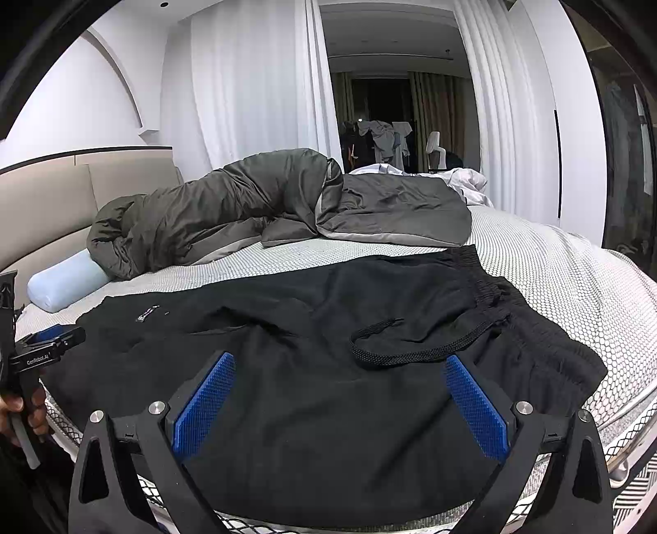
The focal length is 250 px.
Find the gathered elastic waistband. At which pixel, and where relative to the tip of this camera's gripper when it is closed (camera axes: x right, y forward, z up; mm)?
(488, 283), offset (234, 219, 34)

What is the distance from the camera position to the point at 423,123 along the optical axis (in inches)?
147.24

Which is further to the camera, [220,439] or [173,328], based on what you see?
[173,328]

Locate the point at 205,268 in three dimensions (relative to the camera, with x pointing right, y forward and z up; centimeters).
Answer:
(-40.5, 70.6, 3.9)

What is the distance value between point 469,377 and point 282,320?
239 mm

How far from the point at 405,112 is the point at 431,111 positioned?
0.500 meters

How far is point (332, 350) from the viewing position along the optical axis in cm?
26.2

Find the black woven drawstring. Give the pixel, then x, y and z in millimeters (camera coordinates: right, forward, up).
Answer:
[409,357], at (72, 239, -76)

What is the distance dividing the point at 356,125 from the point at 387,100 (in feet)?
3.082

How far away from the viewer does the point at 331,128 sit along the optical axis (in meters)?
1.939

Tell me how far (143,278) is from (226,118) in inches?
77.73

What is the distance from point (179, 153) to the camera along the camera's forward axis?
200.8 cm

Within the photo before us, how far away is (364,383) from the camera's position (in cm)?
21.5

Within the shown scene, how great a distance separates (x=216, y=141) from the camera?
6.407 ft

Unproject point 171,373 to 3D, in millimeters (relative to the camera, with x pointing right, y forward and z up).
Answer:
(-201, 245, -111)

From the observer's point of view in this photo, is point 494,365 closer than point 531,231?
Yes

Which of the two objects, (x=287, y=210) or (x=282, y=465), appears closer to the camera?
(x=282, y=465)

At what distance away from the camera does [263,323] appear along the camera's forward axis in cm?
29.9

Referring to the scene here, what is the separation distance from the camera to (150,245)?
0.730m
